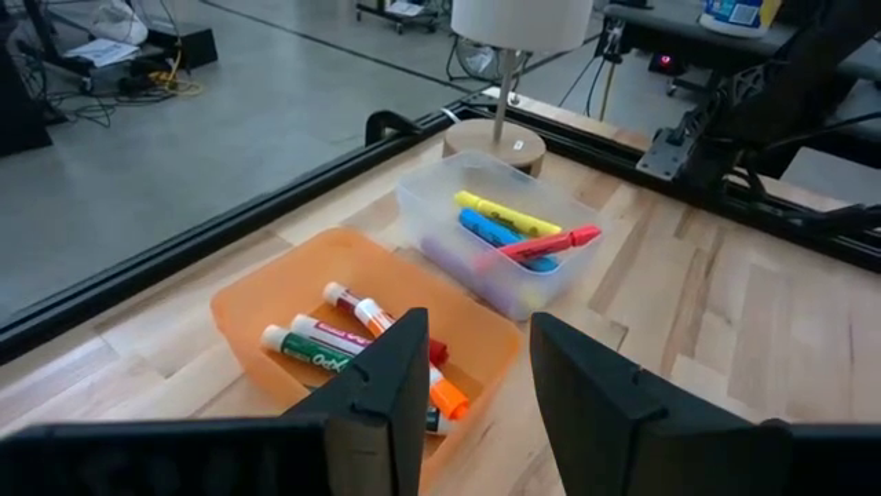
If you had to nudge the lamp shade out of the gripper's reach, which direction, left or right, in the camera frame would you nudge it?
right

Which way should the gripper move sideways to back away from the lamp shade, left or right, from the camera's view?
left

